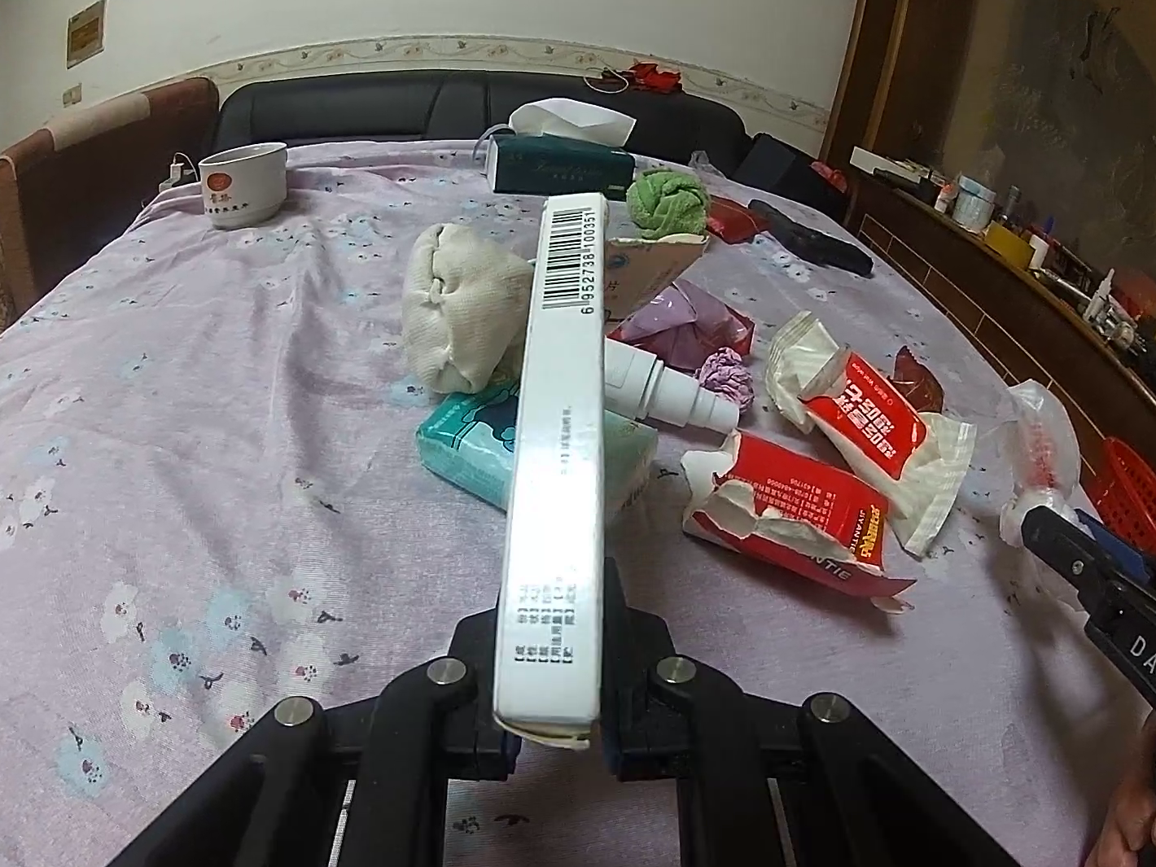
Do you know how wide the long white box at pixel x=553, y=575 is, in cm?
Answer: 1.4 cm.
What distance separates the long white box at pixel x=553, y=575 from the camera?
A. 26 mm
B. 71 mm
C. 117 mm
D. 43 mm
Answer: B
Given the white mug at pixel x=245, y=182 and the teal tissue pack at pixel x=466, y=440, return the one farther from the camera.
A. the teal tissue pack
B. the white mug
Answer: B
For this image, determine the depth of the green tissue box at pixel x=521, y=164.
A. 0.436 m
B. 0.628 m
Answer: A
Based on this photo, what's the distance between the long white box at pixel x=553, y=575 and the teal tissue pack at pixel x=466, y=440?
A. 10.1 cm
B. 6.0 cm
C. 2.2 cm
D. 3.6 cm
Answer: A
